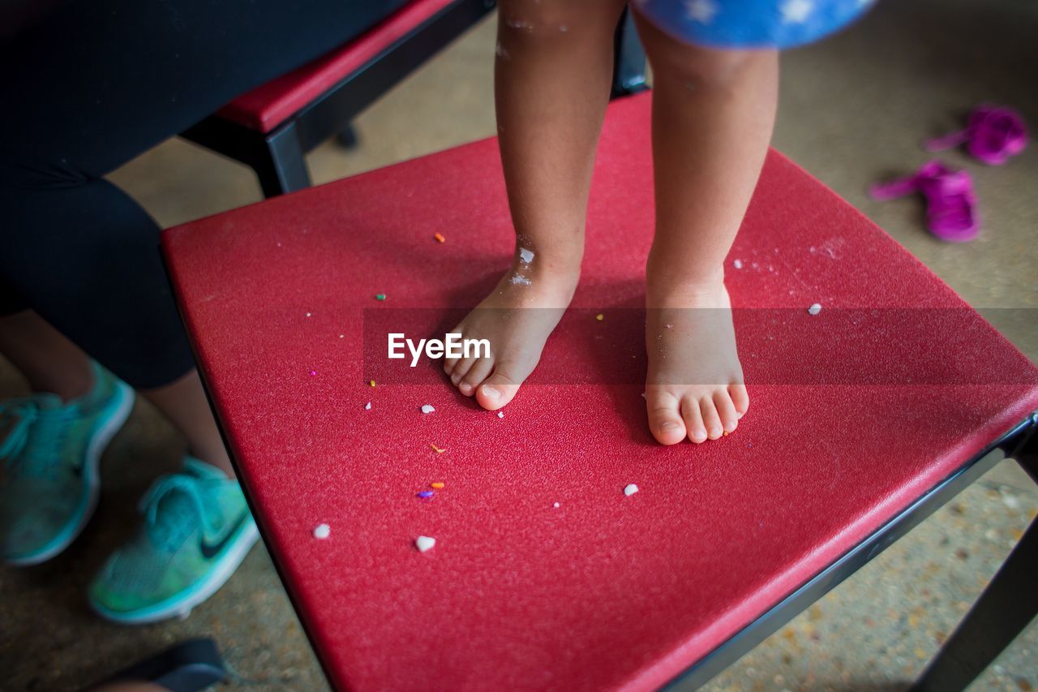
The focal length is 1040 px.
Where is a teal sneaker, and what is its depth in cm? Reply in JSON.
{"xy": [177, 548], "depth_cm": 94.7}
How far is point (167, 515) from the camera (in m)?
0.954
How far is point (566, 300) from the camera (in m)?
0.739
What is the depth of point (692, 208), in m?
0.651
